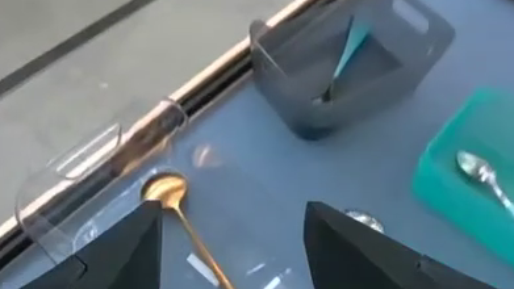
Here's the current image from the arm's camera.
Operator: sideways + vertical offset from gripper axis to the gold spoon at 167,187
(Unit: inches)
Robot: 1.6 to the left, 5.5 down
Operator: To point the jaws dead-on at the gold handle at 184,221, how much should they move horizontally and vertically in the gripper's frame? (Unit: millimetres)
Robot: 22 to the left, 165 down
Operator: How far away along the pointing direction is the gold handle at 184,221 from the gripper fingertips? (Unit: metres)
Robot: 0.282
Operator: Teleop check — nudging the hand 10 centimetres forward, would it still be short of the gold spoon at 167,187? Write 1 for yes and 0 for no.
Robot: 1
